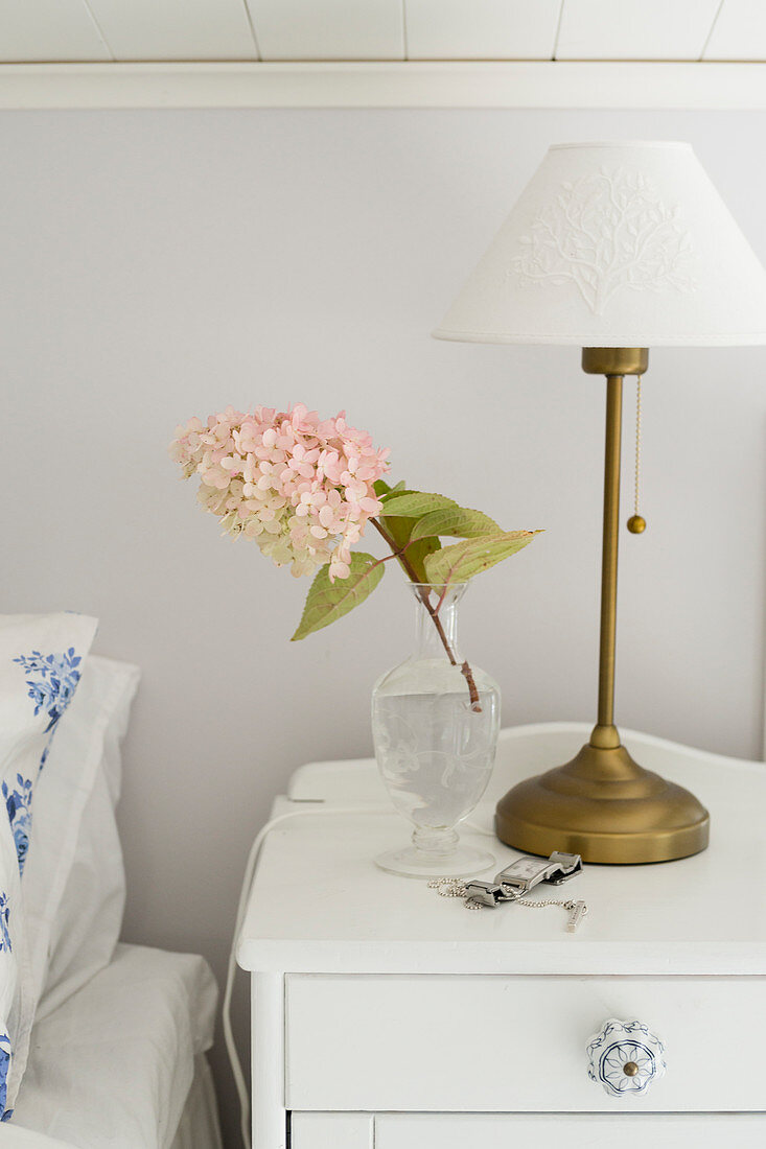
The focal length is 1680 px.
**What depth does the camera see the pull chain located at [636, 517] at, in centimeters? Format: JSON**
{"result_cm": 140.7}

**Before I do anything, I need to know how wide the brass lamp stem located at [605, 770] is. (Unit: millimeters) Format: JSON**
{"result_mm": 146}

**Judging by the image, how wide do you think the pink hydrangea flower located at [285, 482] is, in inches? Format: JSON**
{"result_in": 3.8}

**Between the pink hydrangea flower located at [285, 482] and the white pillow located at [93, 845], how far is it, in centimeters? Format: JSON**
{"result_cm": 50.8}

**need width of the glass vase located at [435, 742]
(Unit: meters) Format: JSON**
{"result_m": 0.091}

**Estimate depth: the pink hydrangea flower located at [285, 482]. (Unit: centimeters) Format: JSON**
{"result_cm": 112.2}

